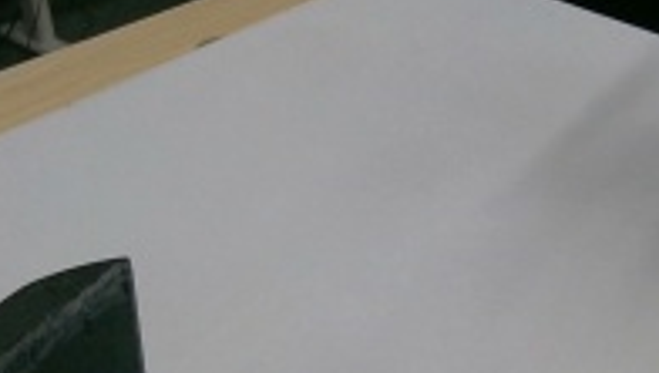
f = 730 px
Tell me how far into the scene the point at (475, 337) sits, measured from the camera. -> Roughly 32.7 cm.
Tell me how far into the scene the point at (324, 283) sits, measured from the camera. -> Roughly 35.2 cm.
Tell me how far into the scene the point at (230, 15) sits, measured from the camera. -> Roughly 63.0 cm.
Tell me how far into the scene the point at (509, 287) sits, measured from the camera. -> Roughly 35.3 cm.
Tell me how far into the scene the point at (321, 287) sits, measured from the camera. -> Roughly 34.9 cm.
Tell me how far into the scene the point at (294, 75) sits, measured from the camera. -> Roughly 50.7 cm.
